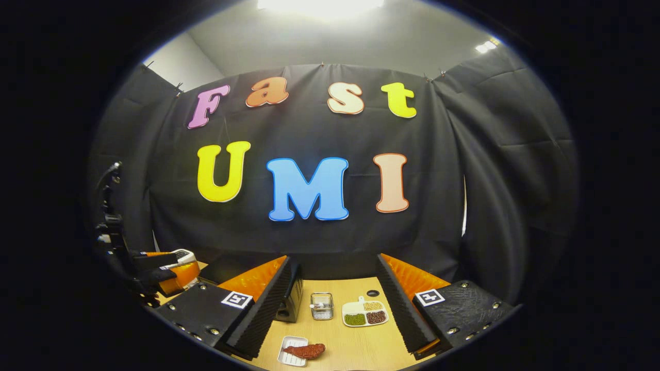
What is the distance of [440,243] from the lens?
655 millimetres

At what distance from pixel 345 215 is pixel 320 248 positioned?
0.198 meters

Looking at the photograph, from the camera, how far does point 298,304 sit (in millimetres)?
434

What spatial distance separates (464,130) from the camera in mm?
600

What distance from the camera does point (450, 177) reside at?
2.180 feet

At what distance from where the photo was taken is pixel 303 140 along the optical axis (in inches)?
26.54

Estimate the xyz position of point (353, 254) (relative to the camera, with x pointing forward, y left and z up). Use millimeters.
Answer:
(678, -99, -328)

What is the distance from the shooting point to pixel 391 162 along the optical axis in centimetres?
69.0

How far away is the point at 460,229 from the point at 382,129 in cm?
70.1

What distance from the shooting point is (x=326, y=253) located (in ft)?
2.216

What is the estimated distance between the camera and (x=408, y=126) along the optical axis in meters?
0.697

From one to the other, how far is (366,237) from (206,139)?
0.958 meters

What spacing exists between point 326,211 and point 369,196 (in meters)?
0.195

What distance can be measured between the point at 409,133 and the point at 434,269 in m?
0.796

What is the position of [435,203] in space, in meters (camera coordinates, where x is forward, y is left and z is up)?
(0.674, -0.500, -0.079)

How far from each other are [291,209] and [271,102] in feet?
1.945

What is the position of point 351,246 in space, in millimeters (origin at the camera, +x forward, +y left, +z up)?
(679, -90, -285)

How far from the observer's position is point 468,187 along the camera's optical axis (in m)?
0.606
